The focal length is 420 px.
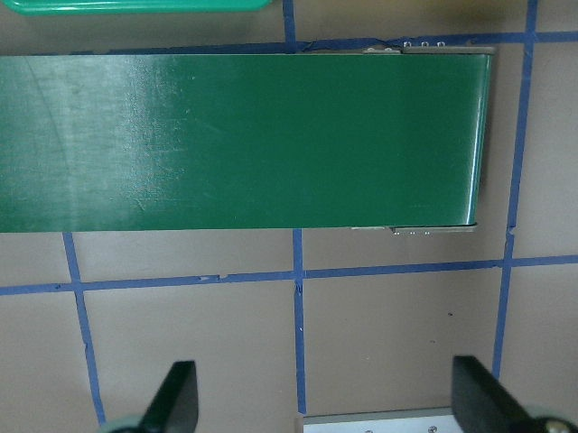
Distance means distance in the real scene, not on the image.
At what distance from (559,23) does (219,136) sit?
35.0cm

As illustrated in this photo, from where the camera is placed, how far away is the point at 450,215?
0.383 metres

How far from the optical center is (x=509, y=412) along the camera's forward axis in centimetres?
11.0

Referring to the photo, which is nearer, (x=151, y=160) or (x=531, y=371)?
(x=151, y=160)

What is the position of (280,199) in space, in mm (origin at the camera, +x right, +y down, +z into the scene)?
(-9, -15, 374)

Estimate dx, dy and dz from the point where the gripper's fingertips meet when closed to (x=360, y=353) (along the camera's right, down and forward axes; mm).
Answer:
(72, 106, 342)

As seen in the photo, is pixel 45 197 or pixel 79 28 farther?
pixel 79 28

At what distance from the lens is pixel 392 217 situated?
38.1cm

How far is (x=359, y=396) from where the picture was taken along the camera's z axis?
1.699 feet

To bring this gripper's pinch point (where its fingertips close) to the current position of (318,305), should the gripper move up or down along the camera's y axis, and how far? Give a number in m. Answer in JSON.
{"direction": "down", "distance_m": 0.045}

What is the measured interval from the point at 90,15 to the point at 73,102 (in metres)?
0.103

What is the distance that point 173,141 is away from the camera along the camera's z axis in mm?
360

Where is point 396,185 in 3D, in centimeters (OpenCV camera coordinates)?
(9.5, -2.8, 37.5)

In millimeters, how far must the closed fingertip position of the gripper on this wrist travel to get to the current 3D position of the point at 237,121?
248

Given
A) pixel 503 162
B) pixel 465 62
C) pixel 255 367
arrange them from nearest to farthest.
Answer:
pixel 465 62, pixel 503 162, pixel 255 367

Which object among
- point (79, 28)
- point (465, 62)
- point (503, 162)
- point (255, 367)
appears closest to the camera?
point (465, 62)

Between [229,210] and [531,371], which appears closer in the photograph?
[229,210]

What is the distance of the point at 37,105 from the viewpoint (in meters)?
0.348

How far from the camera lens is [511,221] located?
0.463 metres

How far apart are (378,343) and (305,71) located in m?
0.323

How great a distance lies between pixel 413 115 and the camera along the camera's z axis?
362 mm

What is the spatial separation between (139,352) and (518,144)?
1.576 ft

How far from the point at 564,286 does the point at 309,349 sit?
307 mm

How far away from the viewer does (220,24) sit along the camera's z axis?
399 mm

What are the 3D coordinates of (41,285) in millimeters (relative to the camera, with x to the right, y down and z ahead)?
(-277, 77, 464)

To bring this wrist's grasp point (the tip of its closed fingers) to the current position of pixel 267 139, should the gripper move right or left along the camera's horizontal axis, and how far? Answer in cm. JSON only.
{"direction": "left", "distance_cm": 3.2}
